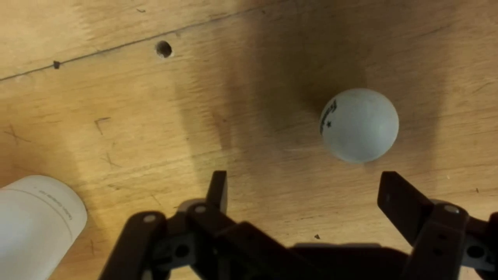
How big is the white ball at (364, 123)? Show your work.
Physical size: about 3.8 cm
Endpoints: (323, 139), (396, 111)
Size in the image = sqrt((396 - 323)^2 + (139 - 111)^2) = 78 px
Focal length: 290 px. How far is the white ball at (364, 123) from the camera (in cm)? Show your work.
Distance = focal length * physical size / size in the image = 290 * 3.8 / 78 = 14.1 cm
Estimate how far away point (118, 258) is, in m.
0.087
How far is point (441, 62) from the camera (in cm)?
15.9
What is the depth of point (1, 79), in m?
0.184
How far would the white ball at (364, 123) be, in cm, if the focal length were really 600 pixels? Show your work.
Distance = focal length * physical size / size in the image = 600 * 3.8 / 78 = 29.2 cm
